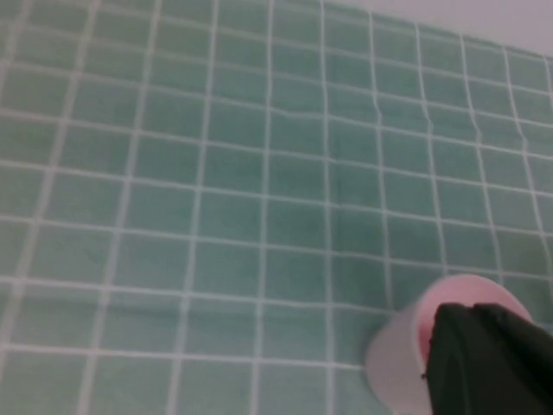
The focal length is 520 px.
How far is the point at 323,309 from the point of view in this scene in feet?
1.051

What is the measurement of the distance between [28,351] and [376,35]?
34.9 cm

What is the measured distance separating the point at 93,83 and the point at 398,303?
9.90 inches

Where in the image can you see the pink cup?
(406,354)

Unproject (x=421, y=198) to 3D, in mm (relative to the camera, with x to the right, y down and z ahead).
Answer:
(107, -11, 374)

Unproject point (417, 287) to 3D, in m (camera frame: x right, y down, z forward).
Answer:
(0.095, 0.048, 0.342)

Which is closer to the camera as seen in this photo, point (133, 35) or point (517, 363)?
point (517, 363)

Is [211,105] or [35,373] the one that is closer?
[35,373]

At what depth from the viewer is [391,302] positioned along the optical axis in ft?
1.093

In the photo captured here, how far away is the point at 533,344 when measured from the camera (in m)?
0.093

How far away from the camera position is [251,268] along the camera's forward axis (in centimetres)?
32.2

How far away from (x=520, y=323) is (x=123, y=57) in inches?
13.48

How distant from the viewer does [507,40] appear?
1.532ft

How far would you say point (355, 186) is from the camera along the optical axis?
1.203 feet

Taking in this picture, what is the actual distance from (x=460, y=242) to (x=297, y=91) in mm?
161

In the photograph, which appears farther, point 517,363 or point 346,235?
point 346,235

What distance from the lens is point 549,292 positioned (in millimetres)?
360

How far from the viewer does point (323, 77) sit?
1.332 feet
